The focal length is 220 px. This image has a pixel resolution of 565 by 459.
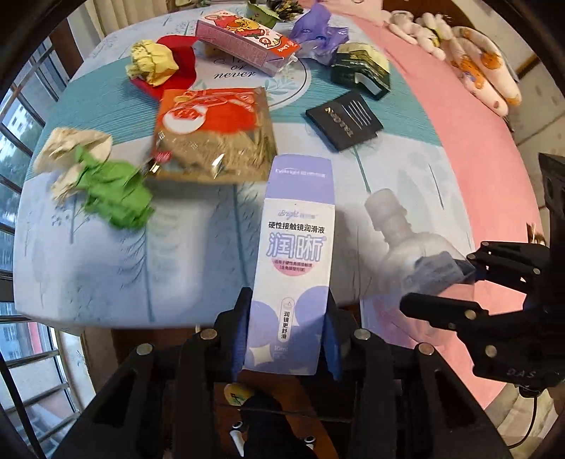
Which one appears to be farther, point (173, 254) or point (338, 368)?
point (173, 254)

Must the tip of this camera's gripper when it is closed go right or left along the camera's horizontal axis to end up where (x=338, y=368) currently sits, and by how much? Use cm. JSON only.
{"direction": "right", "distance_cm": 2.0}

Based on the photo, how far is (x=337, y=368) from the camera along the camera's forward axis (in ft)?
0.218

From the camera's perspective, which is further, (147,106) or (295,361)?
(147,106)

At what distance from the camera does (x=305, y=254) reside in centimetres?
9.1

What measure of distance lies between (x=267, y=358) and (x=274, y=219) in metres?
0.061

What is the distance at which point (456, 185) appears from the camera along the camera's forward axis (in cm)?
22.3

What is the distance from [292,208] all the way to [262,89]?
169mm

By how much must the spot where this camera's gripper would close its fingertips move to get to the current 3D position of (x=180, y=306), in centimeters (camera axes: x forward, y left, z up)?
(1.3, 7.5, -1.6)

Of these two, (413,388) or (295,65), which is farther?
(295,65)

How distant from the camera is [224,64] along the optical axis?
7.97 inches

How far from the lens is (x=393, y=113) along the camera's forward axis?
8.99 inches

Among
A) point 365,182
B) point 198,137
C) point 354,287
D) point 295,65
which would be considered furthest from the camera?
point 295,65

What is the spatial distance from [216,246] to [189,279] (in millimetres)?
33

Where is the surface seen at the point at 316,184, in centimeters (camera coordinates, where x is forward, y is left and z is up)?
(9.7, -1.6, 2.5)

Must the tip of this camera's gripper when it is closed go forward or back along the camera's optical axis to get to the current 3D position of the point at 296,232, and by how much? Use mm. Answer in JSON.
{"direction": "back", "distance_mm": 39}

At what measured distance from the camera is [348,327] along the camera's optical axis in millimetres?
82

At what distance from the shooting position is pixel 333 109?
19.4 centimetres

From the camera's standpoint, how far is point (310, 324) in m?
0.089

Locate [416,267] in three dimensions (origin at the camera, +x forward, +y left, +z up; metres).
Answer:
(0.127, -0.092, -0.020)

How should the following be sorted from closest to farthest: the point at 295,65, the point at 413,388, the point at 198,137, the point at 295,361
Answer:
1. the point at 413,388
2. the point at 295,361
3. the point at 198,137
4. the point at 295,65

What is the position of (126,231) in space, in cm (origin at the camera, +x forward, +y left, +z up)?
(14.7, 12.8, 0.6)

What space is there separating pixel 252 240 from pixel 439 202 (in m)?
0.220

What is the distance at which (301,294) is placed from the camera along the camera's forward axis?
9.0cm

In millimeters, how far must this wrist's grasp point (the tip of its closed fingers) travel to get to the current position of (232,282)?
43

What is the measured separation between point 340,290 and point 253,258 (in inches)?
2.87

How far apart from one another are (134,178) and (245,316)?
12.2 centimetres
